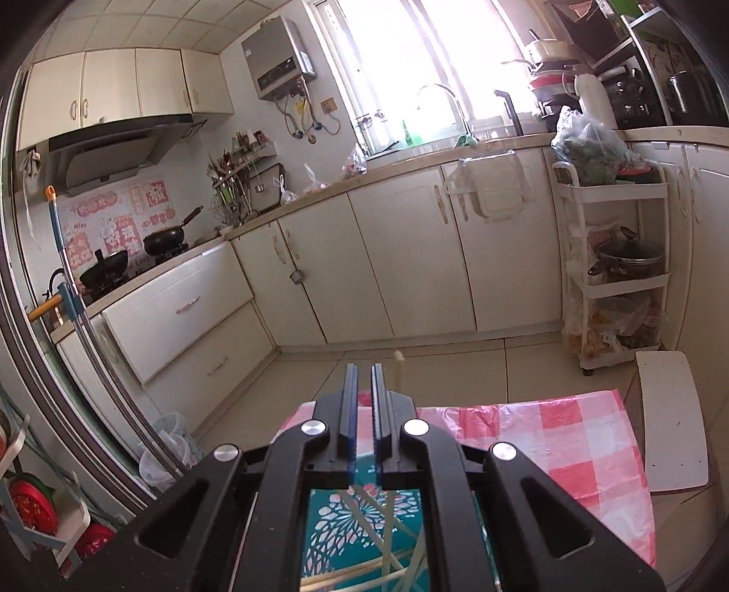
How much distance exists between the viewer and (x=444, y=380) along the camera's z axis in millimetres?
1018

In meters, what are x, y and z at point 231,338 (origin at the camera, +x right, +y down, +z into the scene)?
(-0.681, 0.172, 1.310)

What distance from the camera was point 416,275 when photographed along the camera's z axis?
42.77 inches

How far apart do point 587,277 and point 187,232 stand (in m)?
2.15

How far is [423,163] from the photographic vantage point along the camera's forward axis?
2.868 feet

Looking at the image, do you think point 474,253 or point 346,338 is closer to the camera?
point 474,253

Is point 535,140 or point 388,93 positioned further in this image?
point 388,93

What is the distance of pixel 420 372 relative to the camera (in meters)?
1.11

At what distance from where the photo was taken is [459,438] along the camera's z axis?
0.31 meters

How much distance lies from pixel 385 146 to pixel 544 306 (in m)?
1.19

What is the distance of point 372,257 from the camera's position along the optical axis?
111.8 cm

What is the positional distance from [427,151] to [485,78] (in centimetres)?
57.3

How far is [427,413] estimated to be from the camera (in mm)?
362

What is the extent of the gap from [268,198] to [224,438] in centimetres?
139.5

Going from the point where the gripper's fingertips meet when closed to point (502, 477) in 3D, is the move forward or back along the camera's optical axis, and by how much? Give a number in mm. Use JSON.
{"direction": "back", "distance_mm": 72}

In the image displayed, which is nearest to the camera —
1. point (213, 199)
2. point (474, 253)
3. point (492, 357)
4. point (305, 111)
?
point (474, 253)

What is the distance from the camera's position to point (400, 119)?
4.313 ft

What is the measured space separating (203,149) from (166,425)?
1.83m

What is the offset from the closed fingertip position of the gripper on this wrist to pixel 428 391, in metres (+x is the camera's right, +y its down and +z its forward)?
(0.240, 0.289, 0.871)

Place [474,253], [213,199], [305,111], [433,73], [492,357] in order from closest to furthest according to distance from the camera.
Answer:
[474,253], [492,357], [433,73], [305,111], [213,199]

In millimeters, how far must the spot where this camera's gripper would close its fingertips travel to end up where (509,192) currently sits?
805

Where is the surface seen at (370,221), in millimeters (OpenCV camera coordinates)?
(21, -323, 1049)

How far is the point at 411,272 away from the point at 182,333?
1.01 meters

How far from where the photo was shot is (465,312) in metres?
1.08

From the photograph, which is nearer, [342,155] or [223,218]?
[342,155]

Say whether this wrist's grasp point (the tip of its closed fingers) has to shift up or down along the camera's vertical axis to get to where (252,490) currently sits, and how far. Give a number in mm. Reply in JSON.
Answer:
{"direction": "down", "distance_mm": 19}

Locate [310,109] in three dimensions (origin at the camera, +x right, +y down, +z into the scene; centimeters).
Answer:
(-32.2, -117.0, 136.4)
